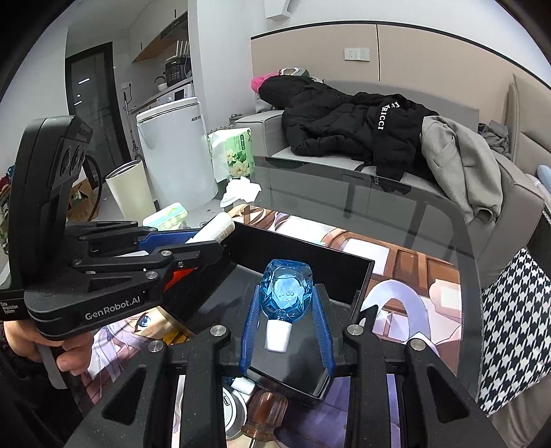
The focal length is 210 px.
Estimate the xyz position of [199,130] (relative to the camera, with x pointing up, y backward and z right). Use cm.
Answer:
(21.3, -34.9, -16.9)

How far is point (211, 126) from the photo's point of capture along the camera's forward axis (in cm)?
130.3

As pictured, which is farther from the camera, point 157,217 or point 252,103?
point 252,103

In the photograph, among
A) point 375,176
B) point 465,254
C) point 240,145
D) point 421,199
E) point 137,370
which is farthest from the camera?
point 375,176

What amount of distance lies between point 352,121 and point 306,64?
85.4 cm

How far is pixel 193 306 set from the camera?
0.22 metres

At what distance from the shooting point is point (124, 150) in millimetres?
2141

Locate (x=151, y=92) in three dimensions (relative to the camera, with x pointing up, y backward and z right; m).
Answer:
(2.080, -1.986, -1.901)

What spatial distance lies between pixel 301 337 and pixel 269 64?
1.82 metres

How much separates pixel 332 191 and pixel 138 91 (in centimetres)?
321.8

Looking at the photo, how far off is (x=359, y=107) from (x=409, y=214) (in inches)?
28.95

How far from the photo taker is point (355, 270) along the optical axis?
17.9 cm

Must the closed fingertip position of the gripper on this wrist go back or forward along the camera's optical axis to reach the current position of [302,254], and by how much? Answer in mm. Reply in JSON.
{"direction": "forward", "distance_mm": 73}

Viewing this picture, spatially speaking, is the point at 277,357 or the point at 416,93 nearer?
the point at 277,357

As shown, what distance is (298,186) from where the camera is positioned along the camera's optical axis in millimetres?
449

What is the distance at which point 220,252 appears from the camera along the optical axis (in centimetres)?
15.9

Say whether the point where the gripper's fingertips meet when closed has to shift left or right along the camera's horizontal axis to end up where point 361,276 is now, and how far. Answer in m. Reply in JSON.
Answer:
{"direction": "right", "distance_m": 0.067}

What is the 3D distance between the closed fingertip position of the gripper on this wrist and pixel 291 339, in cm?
8.7

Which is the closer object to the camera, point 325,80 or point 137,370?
point 137,370

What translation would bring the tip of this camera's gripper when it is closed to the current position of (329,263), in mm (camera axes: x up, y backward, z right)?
(14, -62, 39)

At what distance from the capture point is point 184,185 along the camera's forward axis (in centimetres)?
37.5

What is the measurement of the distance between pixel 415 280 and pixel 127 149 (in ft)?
11.01

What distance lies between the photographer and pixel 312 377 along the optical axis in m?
0.16

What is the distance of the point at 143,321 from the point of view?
20.5 cm

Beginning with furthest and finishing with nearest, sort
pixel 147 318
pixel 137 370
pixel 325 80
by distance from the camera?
pixel 325 80
pixel 147 318
pixel 137 370

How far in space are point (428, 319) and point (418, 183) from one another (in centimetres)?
60.0

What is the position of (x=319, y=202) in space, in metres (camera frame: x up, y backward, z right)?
(0.069, -0.391, 0.063)
